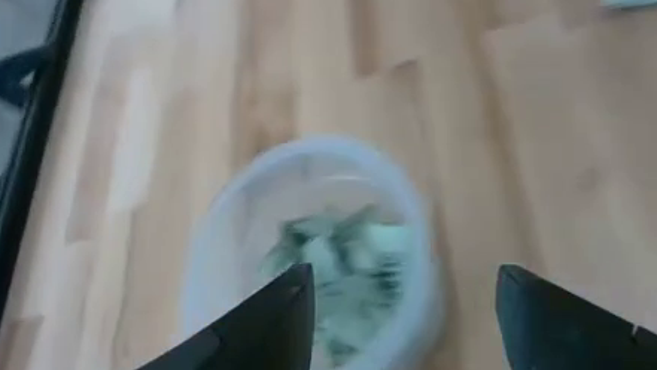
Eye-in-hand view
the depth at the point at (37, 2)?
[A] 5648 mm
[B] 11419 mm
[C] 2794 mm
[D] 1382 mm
C
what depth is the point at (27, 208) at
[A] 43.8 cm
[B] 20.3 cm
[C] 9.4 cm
A
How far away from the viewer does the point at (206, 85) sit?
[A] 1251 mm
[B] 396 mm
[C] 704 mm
B
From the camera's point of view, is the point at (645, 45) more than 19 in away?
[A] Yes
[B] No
B
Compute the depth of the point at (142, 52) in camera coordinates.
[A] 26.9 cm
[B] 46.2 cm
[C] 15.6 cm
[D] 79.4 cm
B
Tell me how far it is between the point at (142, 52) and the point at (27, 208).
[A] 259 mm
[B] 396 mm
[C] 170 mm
C
